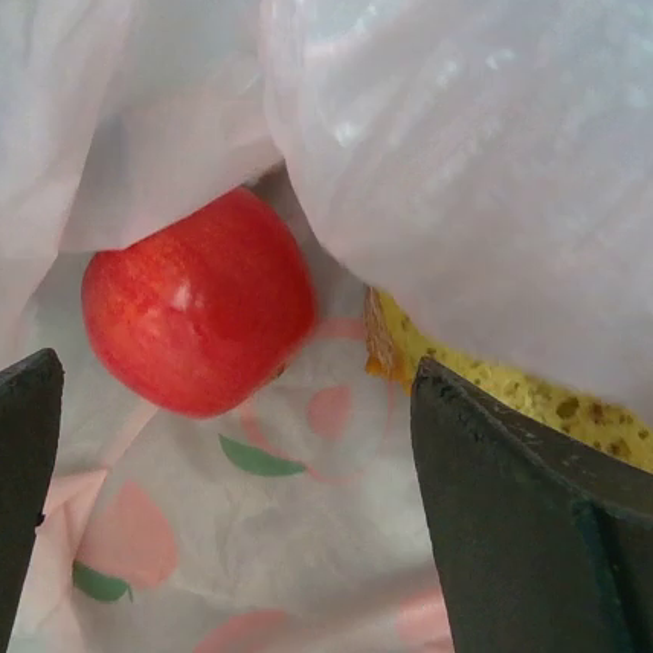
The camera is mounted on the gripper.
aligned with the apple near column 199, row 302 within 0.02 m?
No

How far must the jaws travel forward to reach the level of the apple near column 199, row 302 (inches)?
1.7

